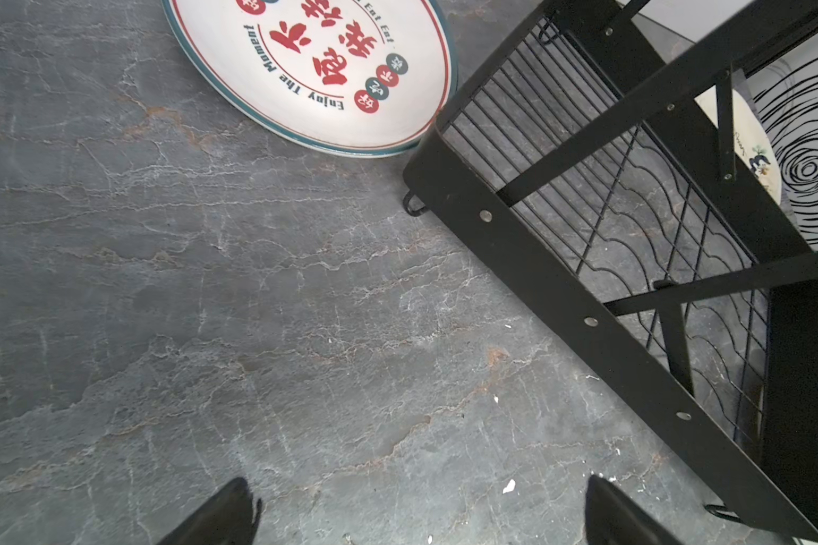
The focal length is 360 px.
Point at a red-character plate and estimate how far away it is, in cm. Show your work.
Pixel: (291, 35)
Endpoints: (191, 61), (454, 61)
Size in the image = 454 − 191 = 263 px
Actual size ≈ 18.7 cm
Depth = focal length × actual size ÷ size in the image = 360 × 18.7 ÷ 263 = 25.6 cm
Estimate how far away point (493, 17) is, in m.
0.363
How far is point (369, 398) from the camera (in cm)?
21.9
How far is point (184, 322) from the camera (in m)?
0.188
